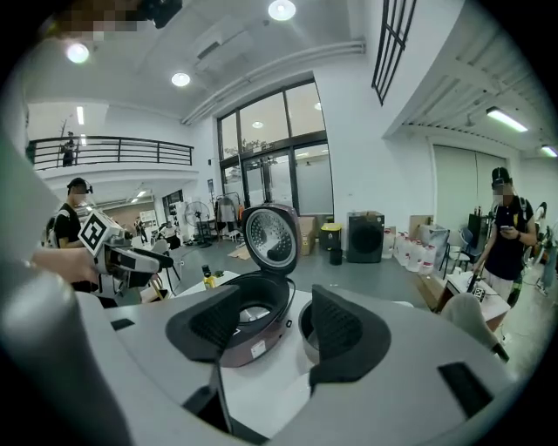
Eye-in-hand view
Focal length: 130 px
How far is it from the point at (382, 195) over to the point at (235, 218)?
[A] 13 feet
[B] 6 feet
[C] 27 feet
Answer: [A] 13 feet
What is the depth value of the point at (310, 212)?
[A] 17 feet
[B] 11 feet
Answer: [B] 11 feet
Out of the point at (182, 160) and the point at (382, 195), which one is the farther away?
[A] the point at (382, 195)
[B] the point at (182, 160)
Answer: [B] the point at (182, 160)
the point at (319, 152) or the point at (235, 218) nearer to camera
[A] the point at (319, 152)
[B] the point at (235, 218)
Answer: [A] the point at (319, 152)
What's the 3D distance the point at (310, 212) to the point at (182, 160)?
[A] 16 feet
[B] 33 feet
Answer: [A] 16 feet
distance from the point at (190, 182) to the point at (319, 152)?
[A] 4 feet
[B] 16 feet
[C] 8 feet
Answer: [B] 16 feet
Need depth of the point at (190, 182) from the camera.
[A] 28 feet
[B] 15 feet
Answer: [B] 15 feet
